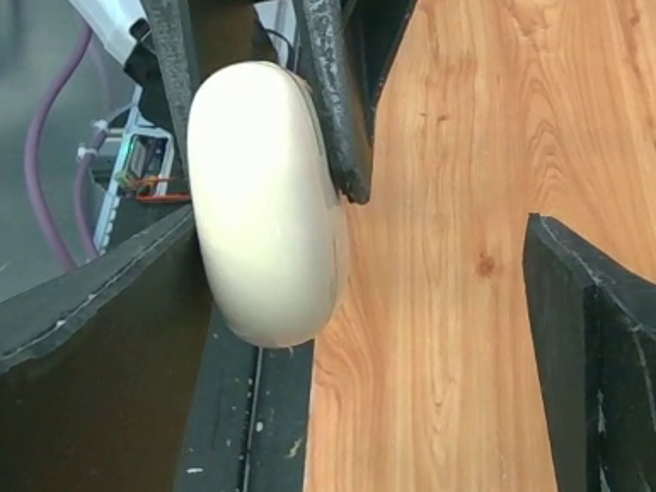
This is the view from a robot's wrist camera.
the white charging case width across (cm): 2.5
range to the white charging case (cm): 12.4
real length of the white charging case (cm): 5.2
